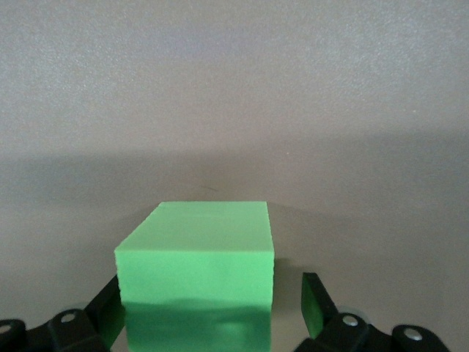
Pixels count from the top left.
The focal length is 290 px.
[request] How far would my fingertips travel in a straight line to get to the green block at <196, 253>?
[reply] 72 mm
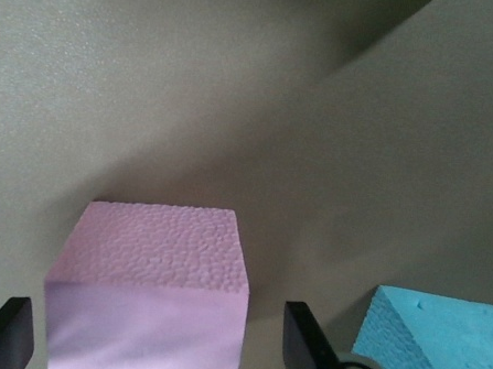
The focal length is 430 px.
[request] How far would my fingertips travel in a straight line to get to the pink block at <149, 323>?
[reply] 40 mm
